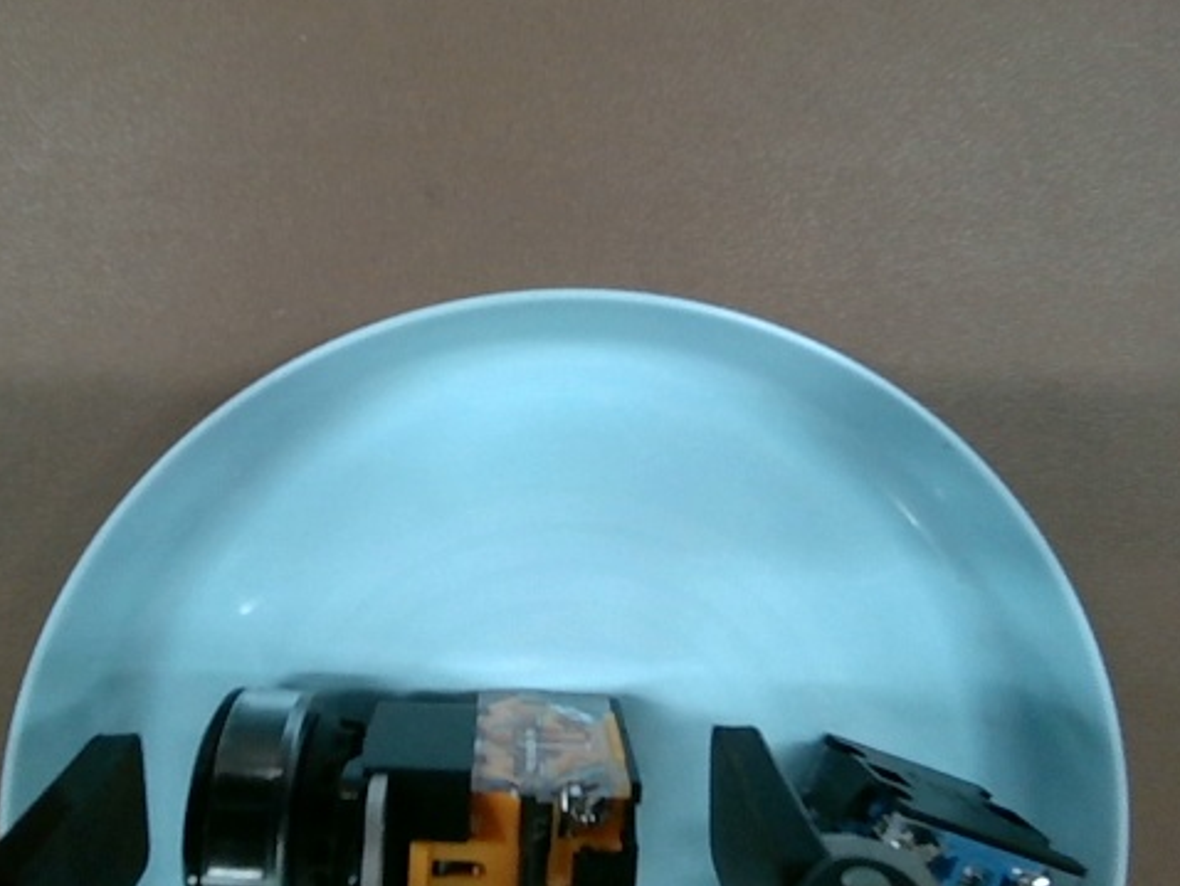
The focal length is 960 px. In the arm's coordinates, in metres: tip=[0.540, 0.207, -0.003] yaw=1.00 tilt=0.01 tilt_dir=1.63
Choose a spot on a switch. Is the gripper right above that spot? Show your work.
Switch: pixel (438, 828)
Going straight down, the gripper lands at: (434, 750)
Offset right in the picture ≈ 0.003 m
Offset up in the picture ≈ 0.002 m
Picture right, in the arm's axes = (cos(yaw), sin(yaw)) = (cos(1.00), sin(1.00)) = (0.540, 0.841)
Picture up, in the arm's axes = (-sin(yaw), cos(yaw)) = (-0.841, 0.540)
Move = offset right · picture right + offset up · picture up = 0.003 · (0.540, 0.841) + 0.002 · (-0.841, 0.540) = (0.000, 0.004) m
Target = tip + move = (0.540, 0.207) + (0.000, 0.004) = (0.540, 0.211) m
Distance to move = √(0.000² + 0.004²) = 0.004 m
Lined up (within 0.02 m)? 0.004 < 0.02, so yes
